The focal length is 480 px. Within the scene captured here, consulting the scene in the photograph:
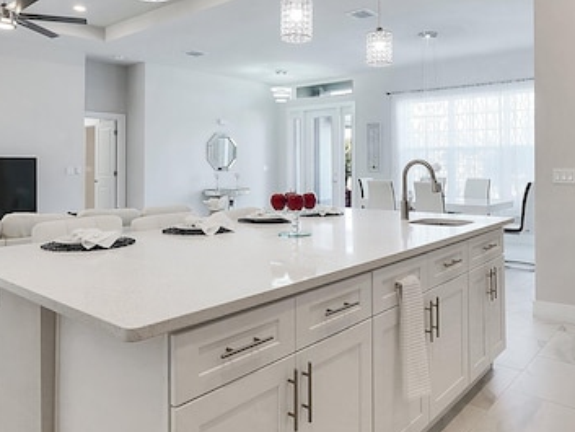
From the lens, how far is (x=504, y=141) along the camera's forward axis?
6.79 meters

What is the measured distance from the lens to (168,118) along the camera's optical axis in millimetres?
7837

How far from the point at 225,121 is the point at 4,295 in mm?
7256

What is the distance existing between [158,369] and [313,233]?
4.17 ft

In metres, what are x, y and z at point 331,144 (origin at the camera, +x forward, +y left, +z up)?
(9.09, -0.85, 1.41)

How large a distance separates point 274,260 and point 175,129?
673 cm

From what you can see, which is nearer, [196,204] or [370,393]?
[370,393]

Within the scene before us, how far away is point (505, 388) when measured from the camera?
2.62m

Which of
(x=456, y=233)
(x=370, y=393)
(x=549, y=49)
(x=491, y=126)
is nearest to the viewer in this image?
(x=370, y=393)

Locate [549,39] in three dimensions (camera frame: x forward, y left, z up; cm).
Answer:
(341, -198, 133)

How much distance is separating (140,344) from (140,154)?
6928 mm

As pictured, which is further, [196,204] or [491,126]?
[196,204]

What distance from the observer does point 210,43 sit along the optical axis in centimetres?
623

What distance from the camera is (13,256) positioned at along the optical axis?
1775 millimetres

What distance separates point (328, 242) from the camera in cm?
204

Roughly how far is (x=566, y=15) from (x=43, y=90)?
6.34 metres

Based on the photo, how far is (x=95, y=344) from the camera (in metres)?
1.32

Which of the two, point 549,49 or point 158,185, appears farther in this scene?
point 158,185

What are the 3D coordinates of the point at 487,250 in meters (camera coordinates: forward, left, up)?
(2.57, -1.08, -0.17)

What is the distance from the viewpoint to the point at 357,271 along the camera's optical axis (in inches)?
62.2

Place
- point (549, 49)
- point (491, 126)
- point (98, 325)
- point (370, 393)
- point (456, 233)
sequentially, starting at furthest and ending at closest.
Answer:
point (491, 126) → point (549, 49) → point (456, 233) → point (370, 393) → point (98, 325)

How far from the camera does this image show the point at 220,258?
1731mm

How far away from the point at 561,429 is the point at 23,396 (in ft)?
7.14
